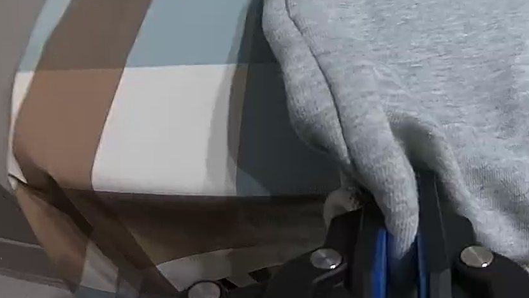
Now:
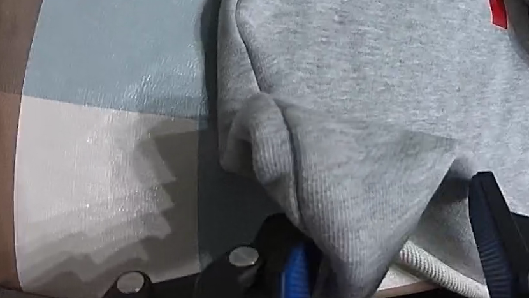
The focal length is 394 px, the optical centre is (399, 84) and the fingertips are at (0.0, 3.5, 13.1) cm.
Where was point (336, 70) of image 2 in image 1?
[357, 19]
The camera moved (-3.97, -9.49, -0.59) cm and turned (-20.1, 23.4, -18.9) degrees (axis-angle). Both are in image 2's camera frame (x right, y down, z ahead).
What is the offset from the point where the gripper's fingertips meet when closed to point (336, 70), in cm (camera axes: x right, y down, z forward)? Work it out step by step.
In image 1: (357, 19)
Lens distortion: small
Corrected for the turn = (357, 19) rotated by (20.1, -23.4, 18.9) degrees = (217, -205)
Disparity in y = -205 - 70 = -275 px
Pixels from centre = -205 - 84 = -289 px
Depth = (focal length * move down - pixels from centre * move ahead) / disparity = (394 * (-9.49) - (-289) * (-0.59)) / (-275) = (-3739.06 - 170.51) / (-275) = -3909.57 / (-275) = 14.2 cm
Right of the camera = (x - centre x) * depth / focal length = (336 - 399) * 14.2 / 394 = -2.3 cm
Down from the camera = (y - centre y) * depth / focal length = (70 - 84) * 14.2 / 394 = -0.5 cm
From the fingertips = (right, down, depth) - fingertips = (-2.3, -0.5, 14.2) - (0.0, 3.5, 13.1) = (-2.3, -4.0, 1.1) cm
If I closed now, would that point be between the fingertips? no
